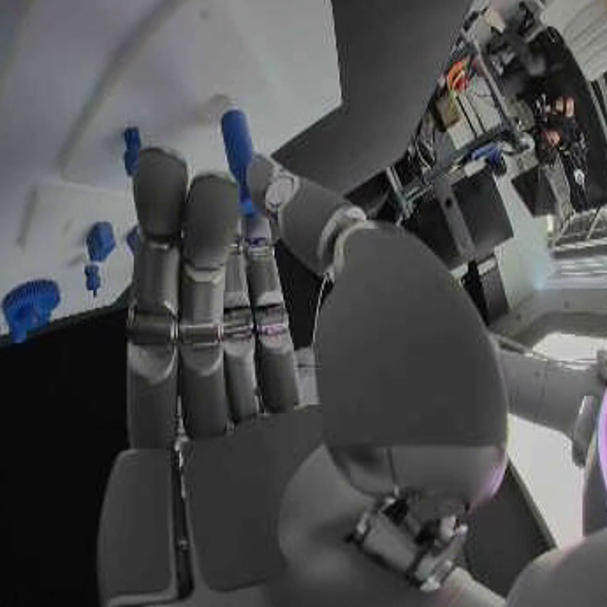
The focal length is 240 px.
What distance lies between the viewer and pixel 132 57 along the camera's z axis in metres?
0.059

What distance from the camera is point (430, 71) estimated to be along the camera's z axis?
0.642 feet

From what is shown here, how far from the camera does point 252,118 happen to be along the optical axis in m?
0.145

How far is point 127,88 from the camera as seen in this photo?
0.226 ft

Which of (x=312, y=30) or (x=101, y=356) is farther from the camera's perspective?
(x=101, y=356)

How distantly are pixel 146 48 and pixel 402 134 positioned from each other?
416 millimetres

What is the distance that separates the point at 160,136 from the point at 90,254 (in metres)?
0.091

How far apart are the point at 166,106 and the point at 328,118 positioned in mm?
166

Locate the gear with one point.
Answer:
[30,308]

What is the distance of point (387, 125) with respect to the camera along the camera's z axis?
11.67 inches

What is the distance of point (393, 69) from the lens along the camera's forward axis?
0.173m

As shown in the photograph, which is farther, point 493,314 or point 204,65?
point 493,314

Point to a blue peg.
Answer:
(238, 141)

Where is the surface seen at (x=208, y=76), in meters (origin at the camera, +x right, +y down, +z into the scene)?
(-0.049, -0.091, 0.092)

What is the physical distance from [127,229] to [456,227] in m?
1.179

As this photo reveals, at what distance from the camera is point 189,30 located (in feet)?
0.213

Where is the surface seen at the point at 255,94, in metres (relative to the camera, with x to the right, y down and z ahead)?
(-0.030, -0.105, 0.125)

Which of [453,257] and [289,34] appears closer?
[289,34]

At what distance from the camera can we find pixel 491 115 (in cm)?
189.4
